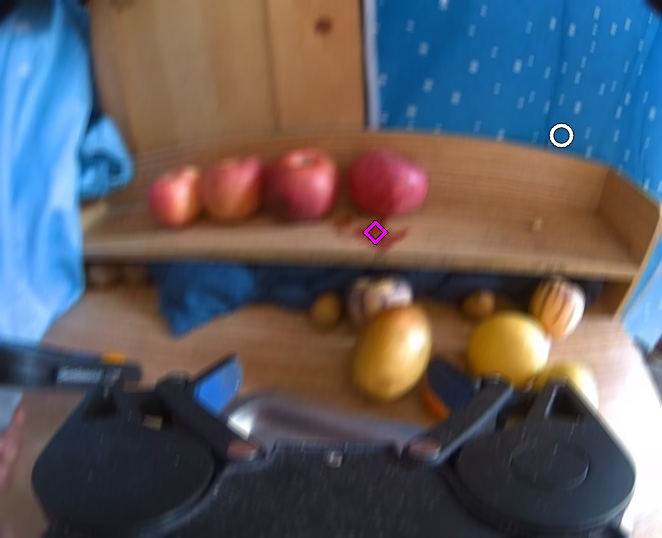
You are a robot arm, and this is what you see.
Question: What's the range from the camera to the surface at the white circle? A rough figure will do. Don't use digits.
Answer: Twenty-four centimetres

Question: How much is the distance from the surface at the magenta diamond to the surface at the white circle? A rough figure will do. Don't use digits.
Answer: Twenty-five centimetres

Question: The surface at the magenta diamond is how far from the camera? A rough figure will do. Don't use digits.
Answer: Twenty-six centimetres

